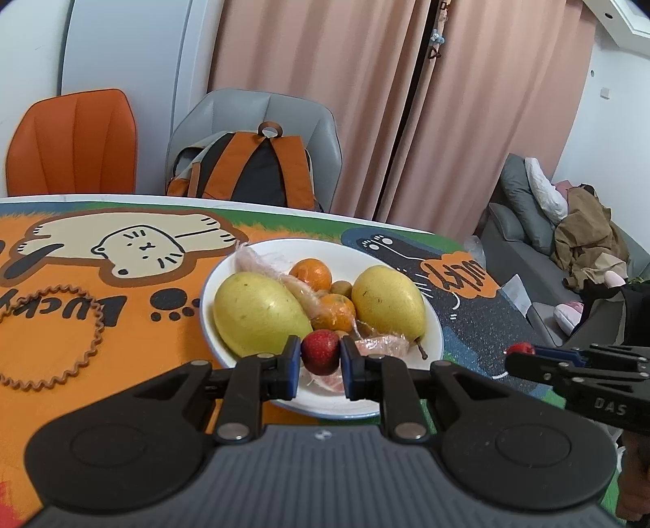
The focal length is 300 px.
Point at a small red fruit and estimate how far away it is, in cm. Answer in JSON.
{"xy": [319, 349], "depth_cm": 13.4}
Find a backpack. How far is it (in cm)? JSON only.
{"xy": [251, 167], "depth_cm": 67.0}
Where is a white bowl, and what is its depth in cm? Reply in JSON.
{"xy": [346, 262], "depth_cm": 32.5}
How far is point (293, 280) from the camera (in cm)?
23.3
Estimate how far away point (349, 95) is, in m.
1.312
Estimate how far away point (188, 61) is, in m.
0.737
